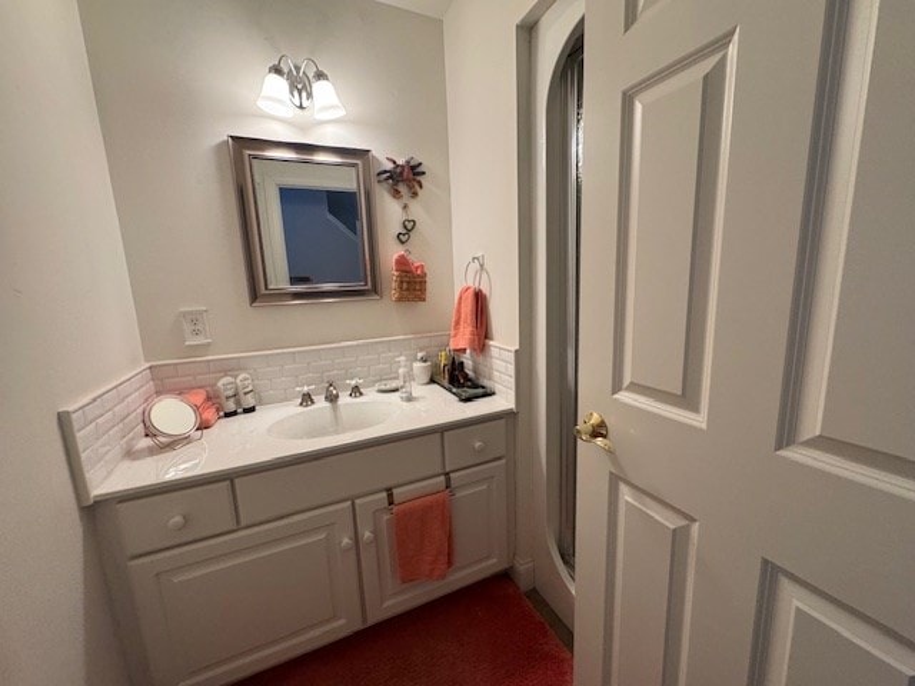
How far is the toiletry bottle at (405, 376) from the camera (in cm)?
164.1
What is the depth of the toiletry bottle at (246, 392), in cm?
148.9
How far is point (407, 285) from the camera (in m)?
1.720
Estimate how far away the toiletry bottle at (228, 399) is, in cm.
146.1
